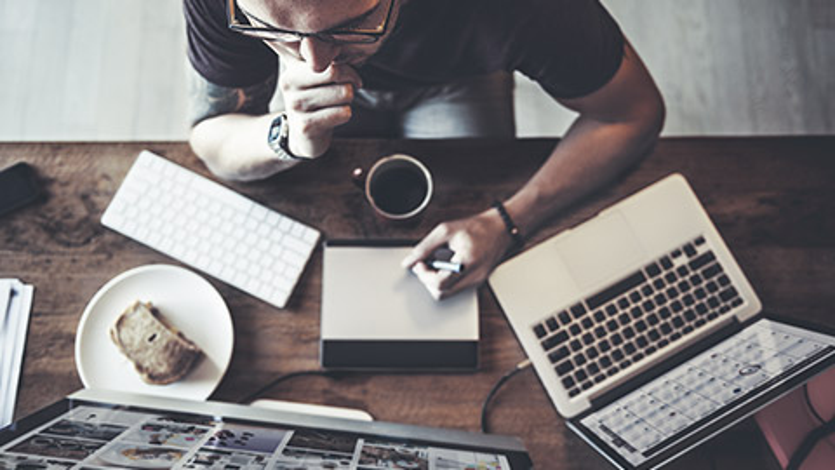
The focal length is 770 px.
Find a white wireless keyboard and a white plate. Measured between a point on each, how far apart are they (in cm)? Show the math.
White wireless keyboard: pixel (211, 228), depth ≈ 109.8 cm
White plate: pixel (176, 310), depth ≈ 106.8 cm
Gap in the image plane ≈ 12.0 cm
Depth gap = 109.8 − 106.8 = 3.0 cm
Straight-line distance = √(gap in the image plane² + depth gap²) = √(12.0² + 3.0²) = 12.4 cm
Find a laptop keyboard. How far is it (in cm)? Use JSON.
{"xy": [637, 315], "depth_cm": 108.9}
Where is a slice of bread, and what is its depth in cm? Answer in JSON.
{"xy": [153, 345], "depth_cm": 102.3}
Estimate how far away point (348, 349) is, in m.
1.07
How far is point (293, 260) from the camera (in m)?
1.09
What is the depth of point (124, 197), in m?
1.10
